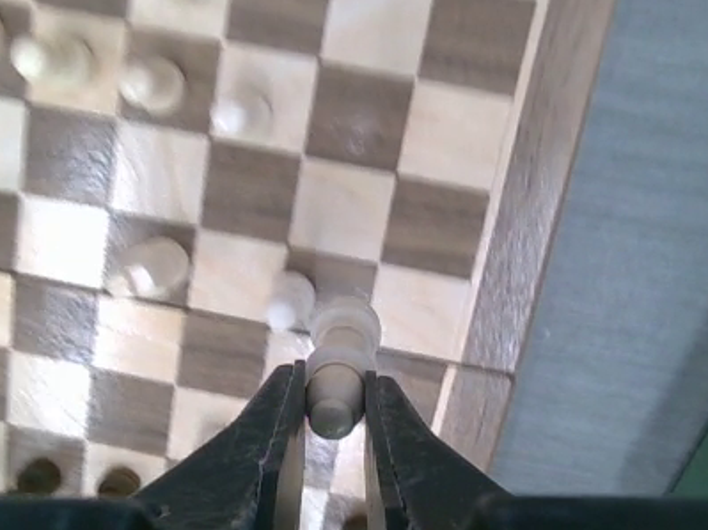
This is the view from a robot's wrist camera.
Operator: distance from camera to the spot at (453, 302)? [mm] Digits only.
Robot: 231
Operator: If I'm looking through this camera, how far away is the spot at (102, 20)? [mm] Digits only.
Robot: 219
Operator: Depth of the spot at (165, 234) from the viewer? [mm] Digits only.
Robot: 232
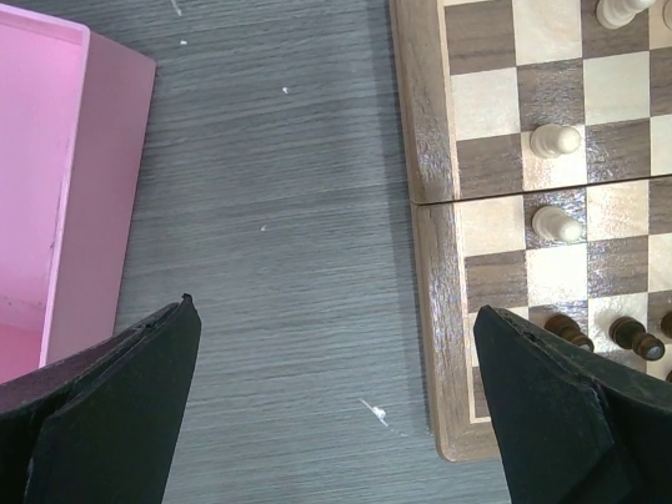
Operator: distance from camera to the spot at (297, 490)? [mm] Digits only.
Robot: 299
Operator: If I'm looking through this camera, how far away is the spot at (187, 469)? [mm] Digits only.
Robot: 298
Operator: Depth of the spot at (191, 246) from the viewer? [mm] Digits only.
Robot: 269
